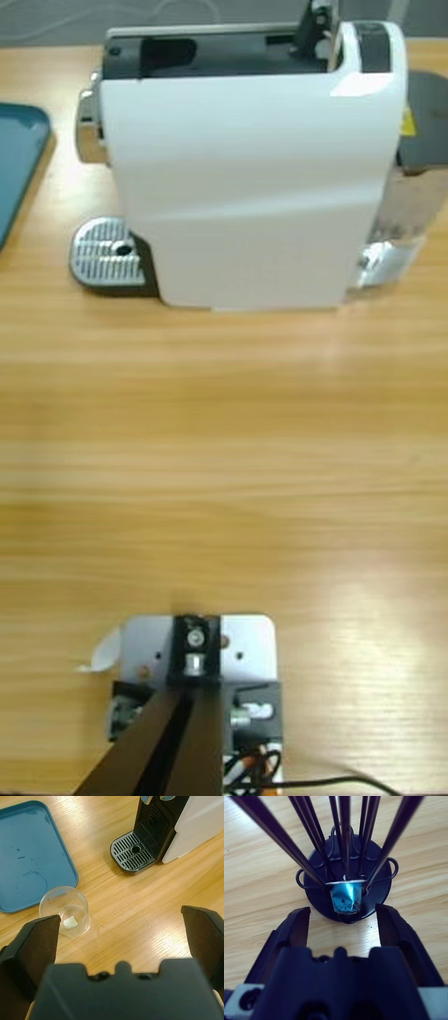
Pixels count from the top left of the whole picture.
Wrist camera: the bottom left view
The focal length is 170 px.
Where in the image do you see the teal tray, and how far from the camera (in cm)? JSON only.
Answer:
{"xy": [19, 852], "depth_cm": 37.8}

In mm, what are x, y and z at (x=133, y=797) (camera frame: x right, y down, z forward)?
(53, -273, 447)

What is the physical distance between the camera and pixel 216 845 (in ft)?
1.369

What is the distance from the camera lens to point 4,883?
35.4cm

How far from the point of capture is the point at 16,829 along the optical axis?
1.294 ft

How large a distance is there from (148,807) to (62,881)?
0.212 metres

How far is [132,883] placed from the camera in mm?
372

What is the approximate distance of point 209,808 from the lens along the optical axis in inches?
10.81

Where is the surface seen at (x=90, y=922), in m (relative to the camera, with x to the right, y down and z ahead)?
(-0.043, 0.029, 0.341)

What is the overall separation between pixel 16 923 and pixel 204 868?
424 millimetres

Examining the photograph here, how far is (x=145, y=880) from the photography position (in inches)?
14.83

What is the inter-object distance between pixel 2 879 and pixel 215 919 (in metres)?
0.392

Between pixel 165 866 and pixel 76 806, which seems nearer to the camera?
pixel 165 866

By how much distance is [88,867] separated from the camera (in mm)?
378

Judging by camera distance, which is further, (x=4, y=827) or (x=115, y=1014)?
(x=4, y=827)

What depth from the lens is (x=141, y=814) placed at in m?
0.333

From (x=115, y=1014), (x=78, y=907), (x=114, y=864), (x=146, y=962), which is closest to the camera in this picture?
(x=115, y=1014)

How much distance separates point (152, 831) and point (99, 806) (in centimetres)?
17.7
